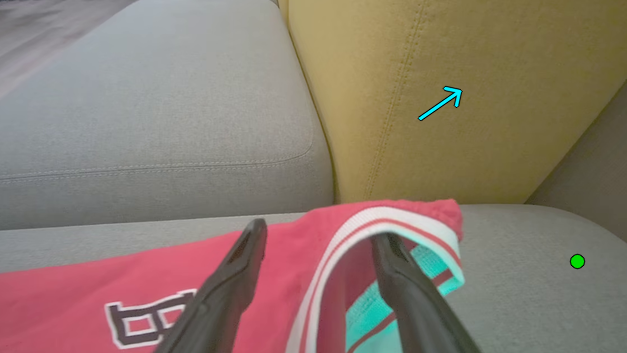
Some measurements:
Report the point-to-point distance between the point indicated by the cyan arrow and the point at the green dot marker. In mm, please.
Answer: around 199 mm
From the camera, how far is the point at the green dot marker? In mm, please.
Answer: around 246 mm
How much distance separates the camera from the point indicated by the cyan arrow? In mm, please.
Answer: around 289 mm
